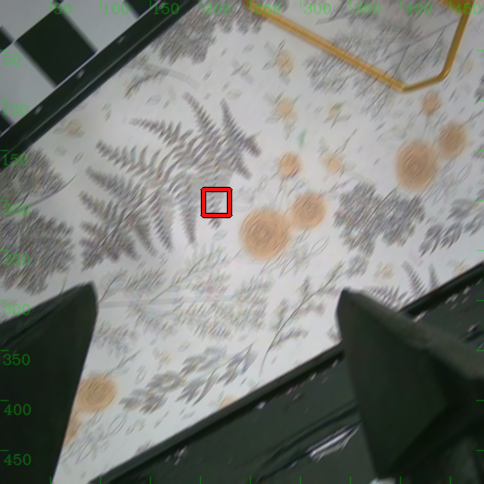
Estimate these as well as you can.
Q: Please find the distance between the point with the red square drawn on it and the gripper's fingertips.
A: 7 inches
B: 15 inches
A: A
